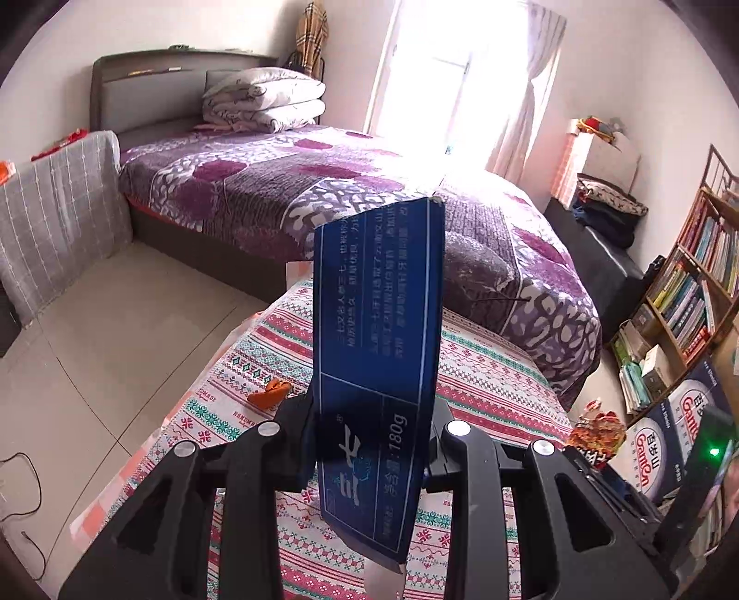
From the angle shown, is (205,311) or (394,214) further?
(205,311)

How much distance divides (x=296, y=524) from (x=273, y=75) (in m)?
1.845

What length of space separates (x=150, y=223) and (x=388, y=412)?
1.155 m

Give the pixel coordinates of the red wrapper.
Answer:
[596,429]

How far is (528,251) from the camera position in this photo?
0.678 metres

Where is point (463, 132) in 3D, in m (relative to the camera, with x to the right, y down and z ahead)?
(0.880, -1.536, 2.071)

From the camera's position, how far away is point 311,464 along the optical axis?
0.254ft

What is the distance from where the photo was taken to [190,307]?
753 millimetres

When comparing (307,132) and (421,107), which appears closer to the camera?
(307,132)

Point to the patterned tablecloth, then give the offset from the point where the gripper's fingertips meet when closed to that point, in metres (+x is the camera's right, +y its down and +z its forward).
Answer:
[485,383], offset (0.199, 0.093, 0.293)

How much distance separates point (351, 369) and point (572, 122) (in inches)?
103.99

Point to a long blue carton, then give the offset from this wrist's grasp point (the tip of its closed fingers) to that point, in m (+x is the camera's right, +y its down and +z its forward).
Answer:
[379,351], offset (0.004, -0.022, -0.054)

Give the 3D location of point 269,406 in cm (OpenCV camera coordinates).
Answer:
(-11.9, 12.7, 33.0)

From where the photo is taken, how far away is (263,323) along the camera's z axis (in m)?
0.427

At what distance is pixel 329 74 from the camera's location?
6.489 ft

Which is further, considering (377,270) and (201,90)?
(201,90)

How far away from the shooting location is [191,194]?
26.40 inches

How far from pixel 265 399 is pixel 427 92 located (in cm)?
266.5

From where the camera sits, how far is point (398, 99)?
2064 mm

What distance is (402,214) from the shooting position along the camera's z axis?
0.230ft
